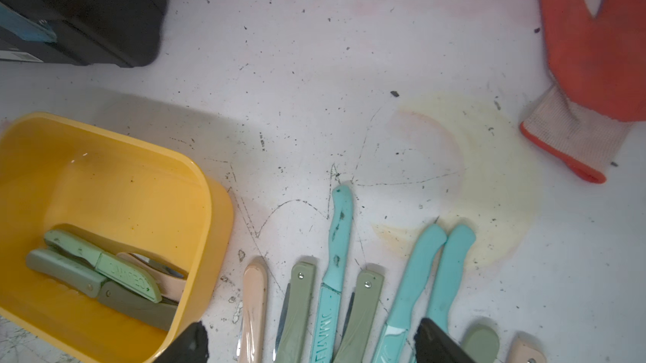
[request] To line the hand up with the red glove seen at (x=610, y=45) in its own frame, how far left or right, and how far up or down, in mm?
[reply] 245 millimetres right, 94 millimetres up
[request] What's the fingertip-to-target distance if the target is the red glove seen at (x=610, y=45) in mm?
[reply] 315 millimetres
